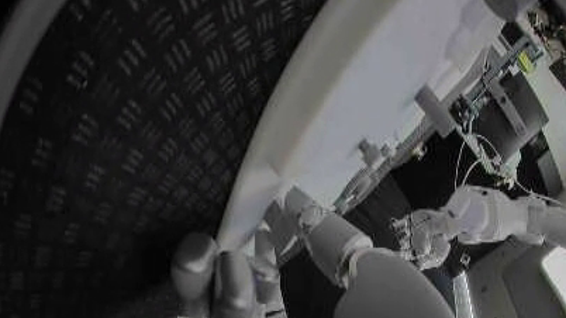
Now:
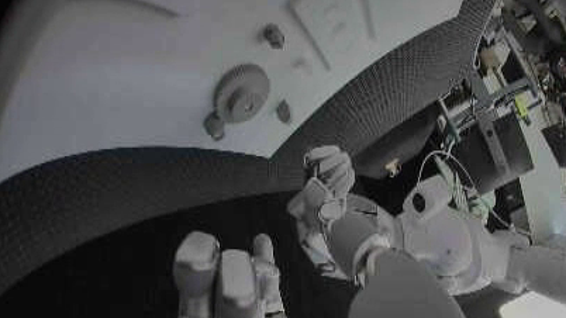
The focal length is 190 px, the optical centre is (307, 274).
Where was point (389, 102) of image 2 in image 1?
[423, 125]
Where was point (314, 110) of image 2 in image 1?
[382, 161]
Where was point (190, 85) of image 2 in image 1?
[338, 188]
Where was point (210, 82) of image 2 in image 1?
[346, 182]
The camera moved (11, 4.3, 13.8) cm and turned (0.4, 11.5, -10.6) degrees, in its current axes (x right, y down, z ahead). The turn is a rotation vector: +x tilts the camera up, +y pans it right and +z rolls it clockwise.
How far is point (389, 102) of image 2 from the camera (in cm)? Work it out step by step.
In image 1: (423, 125)
Lens distortion: too large to triangulate
Depth ~ 35.1 cm
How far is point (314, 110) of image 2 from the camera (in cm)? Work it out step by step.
In image 1: (382, 161)
Lens distortion: too large to triangulate
Depth ~ 26.4 cm
